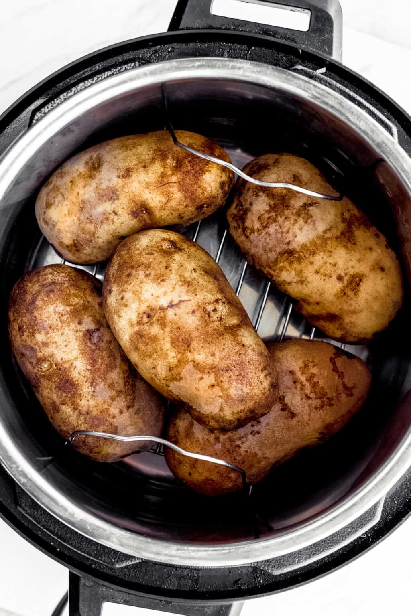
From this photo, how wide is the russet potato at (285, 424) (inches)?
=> About 2.3 in across.
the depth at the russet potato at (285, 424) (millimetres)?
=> It's about 387 mm away.
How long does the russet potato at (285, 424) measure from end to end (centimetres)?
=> I make the russet potato at (285, 424) about 11.5 cm.
